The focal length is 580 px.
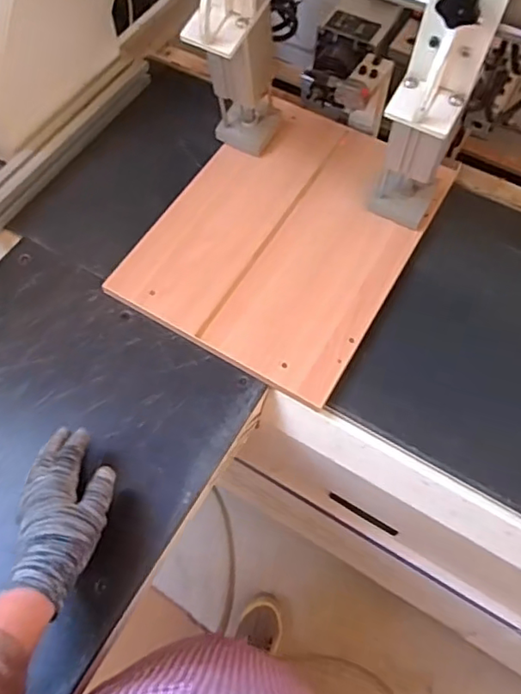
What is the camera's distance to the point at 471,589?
36.66 inches

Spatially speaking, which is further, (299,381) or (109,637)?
(299,381)

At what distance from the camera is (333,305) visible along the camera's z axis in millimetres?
733

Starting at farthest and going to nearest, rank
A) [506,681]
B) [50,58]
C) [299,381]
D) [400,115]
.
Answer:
[506,681] → [50,58] → [299,381] → [400,115]

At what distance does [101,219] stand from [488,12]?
1.720 feet

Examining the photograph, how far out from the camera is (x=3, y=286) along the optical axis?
75.1 centimetres

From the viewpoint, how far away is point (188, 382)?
699 millimetres

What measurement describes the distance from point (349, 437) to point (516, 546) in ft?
0.703

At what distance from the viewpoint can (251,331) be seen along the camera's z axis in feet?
2.344

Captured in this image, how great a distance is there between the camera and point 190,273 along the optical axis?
748 mm

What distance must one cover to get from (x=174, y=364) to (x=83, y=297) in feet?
0.516

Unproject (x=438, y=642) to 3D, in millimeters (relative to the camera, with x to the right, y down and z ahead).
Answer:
(397, 659, 1369)

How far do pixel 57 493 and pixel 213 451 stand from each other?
17.6cm

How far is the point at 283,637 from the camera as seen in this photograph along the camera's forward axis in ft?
4.543

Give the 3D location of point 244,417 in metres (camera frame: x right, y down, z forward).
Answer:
(-0.019, 0.079, 0.682)

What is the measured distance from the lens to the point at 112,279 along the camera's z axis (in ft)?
2.445

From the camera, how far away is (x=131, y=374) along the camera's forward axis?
0.701 meters

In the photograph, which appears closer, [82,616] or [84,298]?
[82,616]

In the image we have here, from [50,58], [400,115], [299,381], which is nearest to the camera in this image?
[400,115]

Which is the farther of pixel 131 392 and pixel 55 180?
pixel 55 180

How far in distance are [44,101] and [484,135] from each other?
1.292 m

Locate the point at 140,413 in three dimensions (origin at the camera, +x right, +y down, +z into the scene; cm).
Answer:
(-14.0, 7.5, 68.2)

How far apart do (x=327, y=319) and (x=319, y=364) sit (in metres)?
0.063
